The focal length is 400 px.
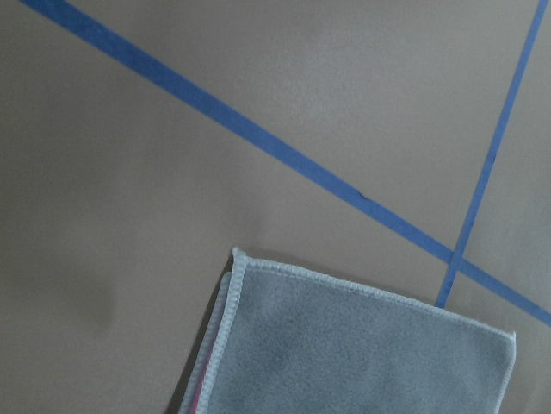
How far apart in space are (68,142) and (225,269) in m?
0.094

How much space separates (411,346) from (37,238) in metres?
0.234

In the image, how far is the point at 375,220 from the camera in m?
0.251

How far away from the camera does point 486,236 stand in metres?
0.303

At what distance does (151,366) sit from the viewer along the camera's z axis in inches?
7.59

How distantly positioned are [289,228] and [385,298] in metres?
0.087

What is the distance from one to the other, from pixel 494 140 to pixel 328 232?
162mm

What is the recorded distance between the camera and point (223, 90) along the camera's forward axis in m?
0.200

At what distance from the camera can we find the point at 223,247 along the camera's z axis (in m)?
0.206

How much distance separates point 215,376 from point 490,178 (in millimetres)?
241

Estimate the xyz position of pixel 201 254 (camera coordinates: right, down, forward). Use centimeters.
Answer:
(-3.7, 2.3, 20.1)

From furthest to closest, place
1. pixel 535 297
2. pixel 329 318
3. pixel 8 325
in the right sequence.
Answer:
pixel 535 297, pixel 329 318, pixel 8 325

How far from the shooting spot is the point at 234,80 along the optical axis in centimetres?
20.3

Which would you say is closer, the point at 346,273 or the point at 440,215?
the point at 346,273

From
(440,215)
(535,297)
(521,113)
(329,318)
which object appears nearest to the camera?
(329,318)

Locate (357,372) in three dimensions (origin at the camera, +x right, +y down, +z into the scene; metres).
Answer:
(0.052, 0.103, 0.252)

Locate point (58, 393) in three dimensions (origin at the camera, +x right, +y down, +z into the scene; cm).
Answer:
(-9.6, 8.1, 17.5)

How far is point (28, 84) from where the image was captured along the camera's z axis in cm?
16.2

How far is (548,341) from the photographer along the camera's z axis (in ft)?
1.155

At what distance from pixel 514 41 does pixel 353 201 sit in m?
0.192

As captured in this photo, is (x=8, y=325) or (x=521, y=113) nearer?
(x=8, y=325)

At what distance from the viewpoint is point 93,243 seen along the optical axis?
17.7 cm

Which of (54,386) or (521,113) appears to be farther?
(521,113)
